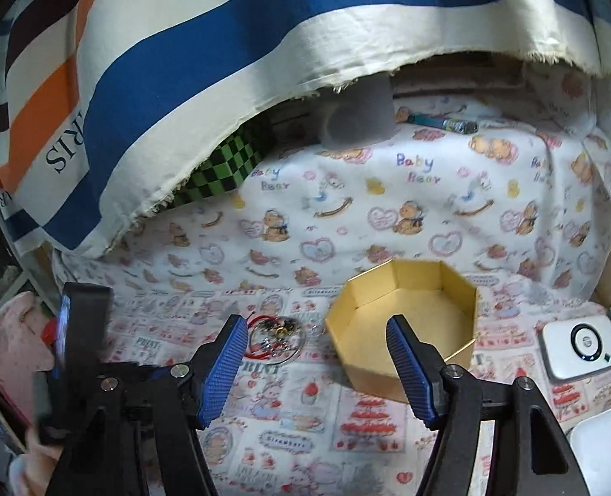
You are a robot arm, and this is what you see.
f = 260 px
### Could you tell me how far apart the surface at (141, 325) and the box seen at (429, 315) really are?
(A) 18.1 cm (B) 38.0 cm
(B) 38.0 cm

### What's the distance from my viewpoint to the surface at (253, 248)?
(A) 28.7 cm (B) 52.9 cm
(A) 28.7 cm

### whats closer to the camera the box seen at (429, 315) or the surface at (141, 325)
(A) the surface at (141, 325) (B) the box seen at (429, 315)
(B) the box seen at (429, 315)

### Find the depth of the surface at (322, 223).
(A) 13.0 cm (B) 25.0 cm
(B) 25.0 cm

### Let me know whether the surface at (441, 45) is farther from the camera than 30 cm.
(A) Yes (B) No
(B) No

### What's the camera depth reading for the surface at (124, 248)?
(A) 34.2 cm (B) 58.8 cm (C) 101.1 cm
(A) 34.2 cm

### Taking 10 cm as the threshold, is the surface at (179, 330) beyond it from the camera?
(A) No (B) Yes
(B) Yes

